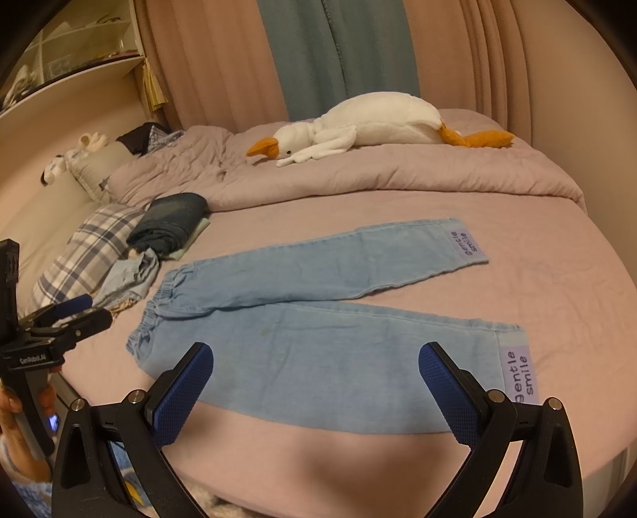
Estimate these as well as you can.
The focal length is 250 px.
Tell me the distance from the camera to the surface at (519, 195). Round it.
40 cm

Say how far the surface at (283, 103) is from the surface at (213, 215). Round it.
87 cm

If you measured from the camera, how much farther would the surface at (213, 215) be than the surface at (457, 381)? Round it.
58 cm

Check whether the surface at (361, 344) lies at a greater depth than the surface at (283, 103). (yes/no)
No

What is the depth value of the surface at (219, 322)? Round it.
32 cm

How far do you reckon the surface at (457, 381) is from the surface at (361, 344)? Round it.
18 cm

